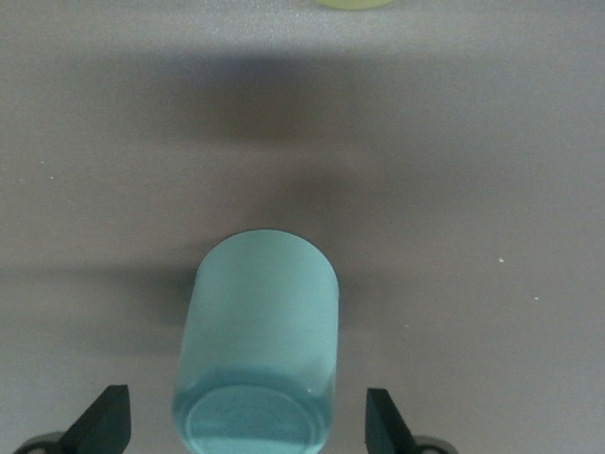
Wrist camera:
end effector tip to the pale blue cup near <256, 376> distance: 4 centimeters.
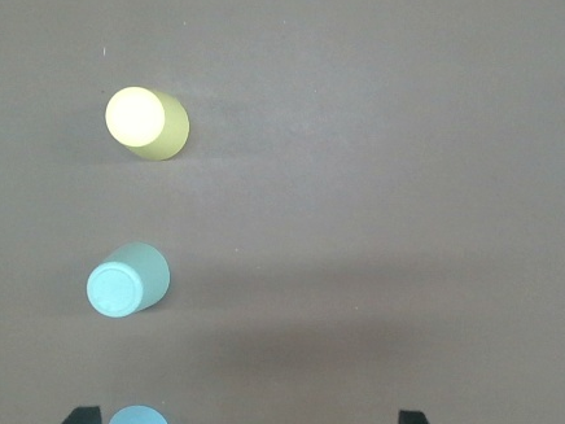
end effector tip to the pale blue cup near <131, 282> distance: 36 centimeters.
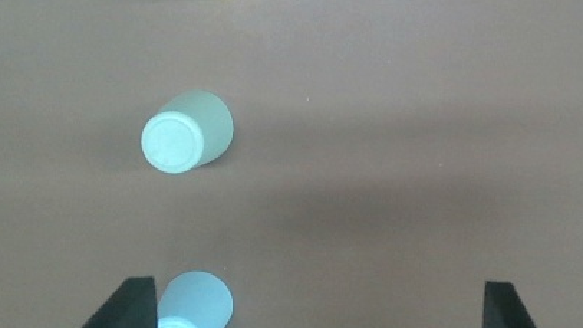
end effector tip to the pale blue cup near <191, 131> distance: 35 centimeters.
